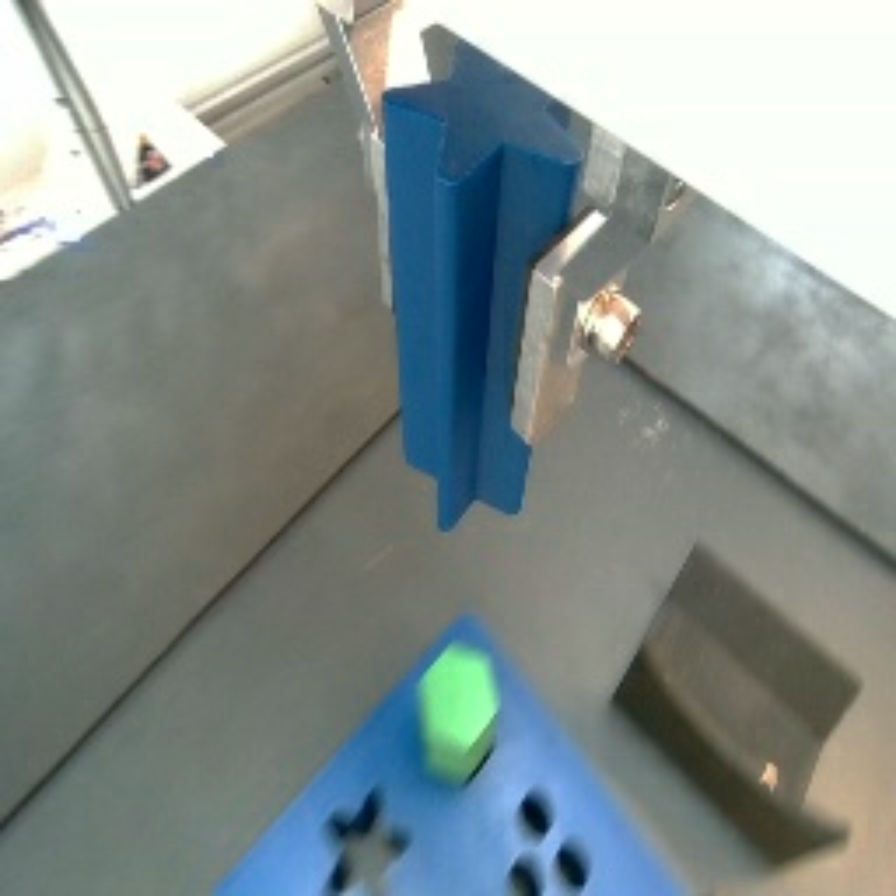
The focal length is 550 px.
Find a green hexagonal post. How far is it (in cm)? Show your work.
Pixel: (460, 698)
Endpoints: (421, 714), (495, 714)
Size in the image = 495 - 421 = 74 px
Physical size ≈ 3.8 cm
Distance = focal length · physical size / size in the image = 550 · 3.8 / 74 = 28.2 cm
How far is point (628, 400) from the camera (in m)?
0.52
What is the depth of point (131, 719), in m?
0.38
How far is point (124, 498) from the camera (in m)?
0.38
